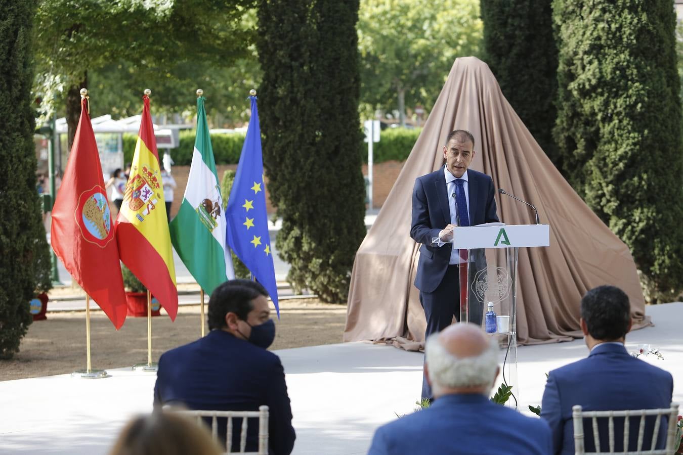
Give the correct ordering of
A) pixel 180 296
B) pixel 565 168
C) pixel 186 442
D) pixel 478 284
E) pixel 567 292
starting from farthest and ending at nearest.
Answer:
pixel 180 296 > pixel 565 168 > pixel 567 292 > pixel 478 284 > pixel 186 442

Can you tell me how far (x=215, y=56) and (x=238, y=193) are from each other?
1020 centimetres

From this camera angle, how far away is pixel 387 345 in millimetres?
17734

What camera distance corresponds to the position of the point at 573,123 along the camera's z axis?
71.8 feet

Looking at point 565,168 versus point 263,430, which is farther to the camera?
point 565,168

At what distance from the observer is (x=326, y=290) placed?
81.7 ft

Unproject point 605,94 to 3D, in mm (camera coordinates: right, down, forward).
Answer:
(2905, -1462, 21250)

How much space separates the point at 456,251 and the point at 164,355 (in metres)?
5.06

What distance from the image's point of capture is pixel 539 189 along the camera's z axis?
1841 centimetres

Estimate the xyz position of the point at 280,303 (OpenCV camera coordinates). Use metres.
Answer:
(-0.80, 0.99, 25.31)

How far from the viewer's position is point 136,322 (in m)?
22.7

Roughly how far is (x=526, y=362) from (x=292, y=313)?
8.00m

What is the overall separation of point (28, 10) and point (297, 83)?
715 cm

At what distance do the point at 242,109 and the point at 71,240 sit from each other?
153ft

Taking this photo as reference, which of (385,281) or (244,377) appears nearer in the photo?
(244,377)

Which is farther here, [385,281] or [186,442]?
[385,281]

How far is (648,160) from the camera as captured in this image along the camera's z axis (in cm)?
2141

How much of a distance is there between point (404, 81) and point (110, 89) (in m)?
26.1

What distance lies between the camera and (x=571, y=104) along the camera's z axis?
21734mm

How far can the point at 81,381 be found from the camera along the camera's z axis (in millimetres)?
15070

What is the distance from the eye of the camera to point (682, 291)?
22562 mm

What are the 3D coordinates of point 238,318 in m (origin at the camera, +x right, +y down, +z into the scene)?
(-0.39, 0.35, 7.32)

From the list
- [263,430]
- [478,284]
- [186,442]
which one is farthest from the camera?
[478,284]
